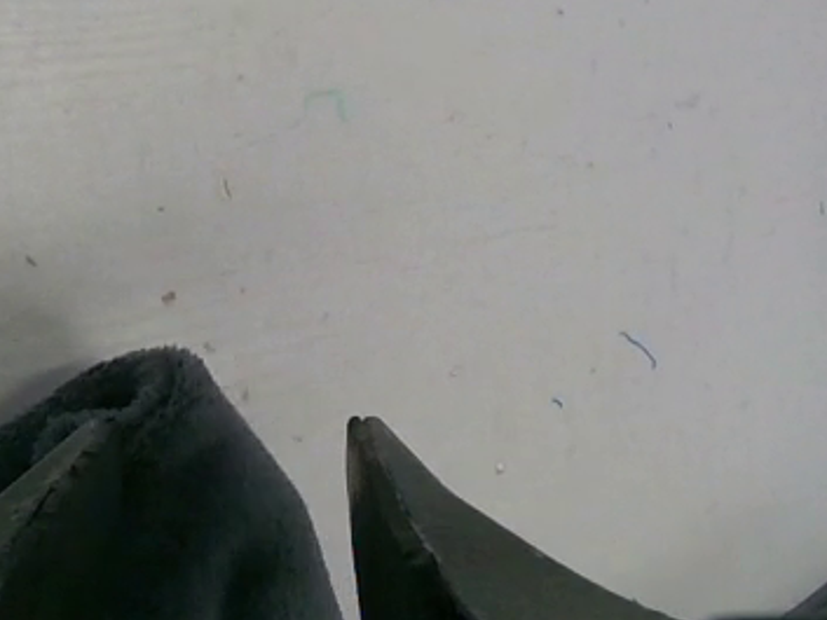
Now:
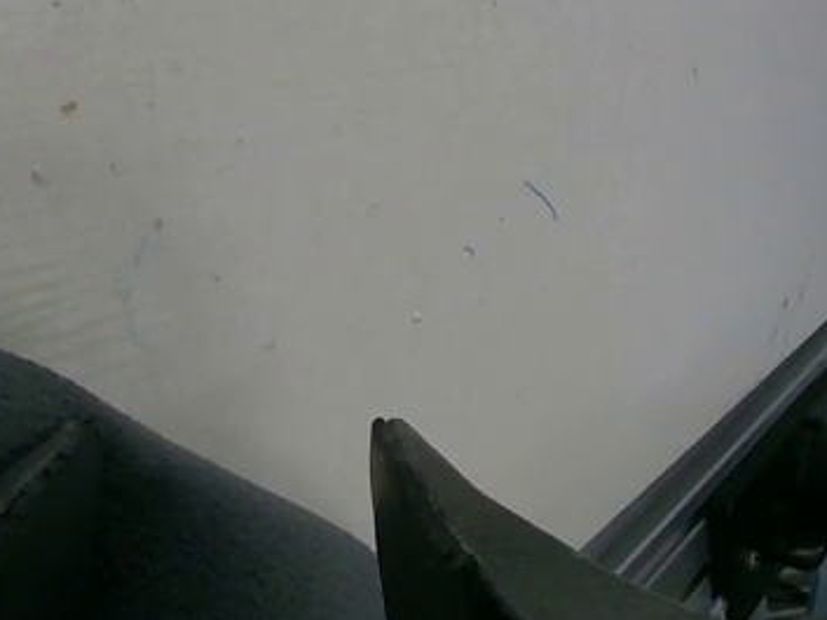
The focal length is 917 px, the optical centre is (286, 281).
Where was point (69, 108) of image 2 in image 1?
[168, 298]
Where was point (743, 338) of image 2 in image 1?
out of view
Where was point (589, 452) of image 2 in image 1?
[689, 599]
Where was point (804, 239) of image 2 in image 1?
out of view
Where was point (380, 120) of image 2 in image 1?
[467, 285]
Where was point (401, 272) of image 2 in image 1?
[484, 427]
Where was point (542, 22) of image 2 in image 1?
[643, 177]
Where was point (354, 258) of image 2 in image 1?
[436, 416]
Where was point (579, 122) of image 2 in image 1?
[683, 270]
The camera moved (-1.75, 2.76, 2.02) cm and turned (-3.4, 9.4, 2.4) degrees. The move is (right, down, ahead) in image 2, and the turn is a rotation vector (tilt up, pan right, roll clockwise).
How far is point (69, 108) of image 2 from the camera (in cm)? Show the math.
Same point in image 1: (168, 298)
Lens distortion: small
With the camera's turn undone = (168, 298) rotated by (3.4, -9.4, -2.4) degrees = (10, 251)
Parallax in y = 251 - 108 = 143 px
Pixels from centre = 251 - 281 = -30 px
Depth = (focal length × move down - pixels from centre × move ahead) / parallax = (917 × 2.76 - (-30) × 2.02) / 143 = (2530.92 - (-60.6)) / 143 = 2591.52 / 143 = 18.1 cm
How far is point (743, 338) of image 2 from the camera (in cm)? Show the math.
Same point in image 1: out of view, so can't triangulate
Estimated depth ≈ 44.5 cm
